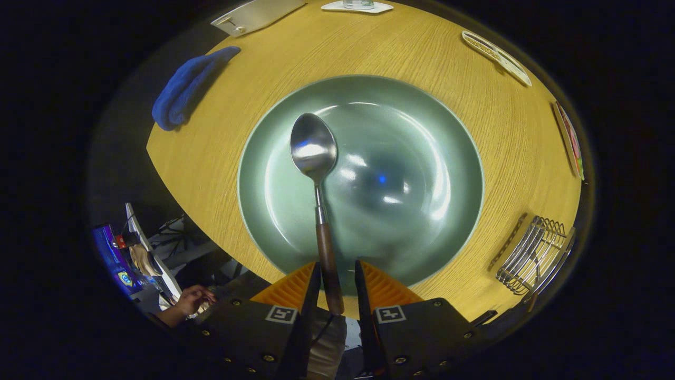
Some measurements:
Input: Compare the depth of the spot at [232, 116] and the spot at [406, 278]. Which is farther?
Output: The spot at [232, 116] is the more distant one.
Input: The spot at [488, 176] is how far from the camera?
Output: Around 12.9 cm.
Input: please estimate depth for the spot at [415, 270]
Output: The spot at [415, 270] sits about 13.3 cm away.
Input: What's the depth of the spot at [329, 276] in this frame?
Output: Roughly 13.0 cm from the viewpoint.
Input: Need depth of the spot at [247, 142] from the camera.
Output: Looks like 12.3 cm.
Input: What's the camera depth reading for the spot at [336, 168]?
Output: 14.7 cm or so.
